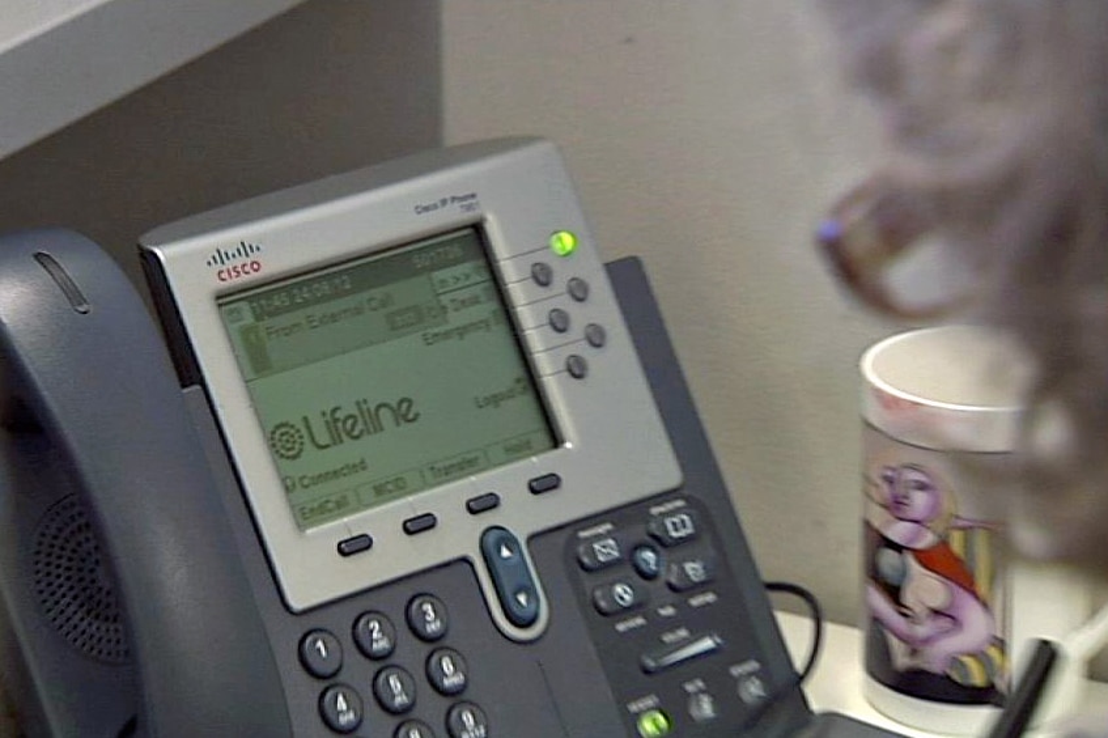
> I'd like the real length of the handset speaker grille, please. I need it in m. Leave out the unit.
0.047
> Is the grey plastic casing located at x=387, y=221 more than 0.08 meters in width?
yes
